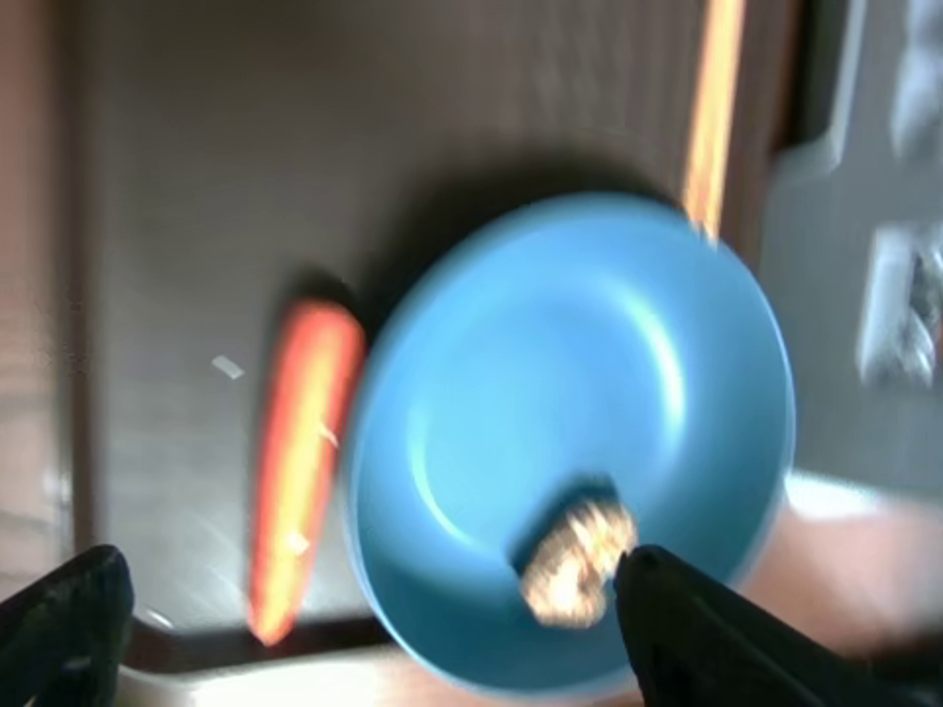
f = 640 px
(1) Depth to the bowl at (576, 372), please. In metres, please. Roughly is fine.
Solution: 0.29 metres
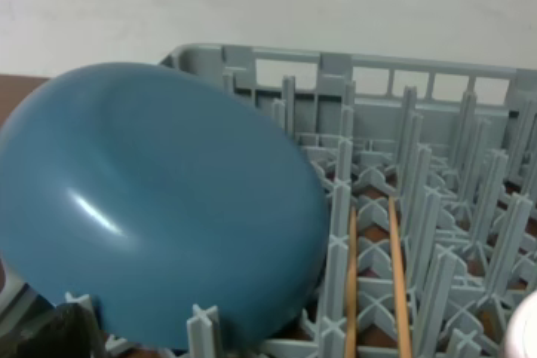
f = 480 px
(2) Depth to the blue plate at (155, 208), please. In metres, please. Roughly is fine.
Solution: 0.22 metres
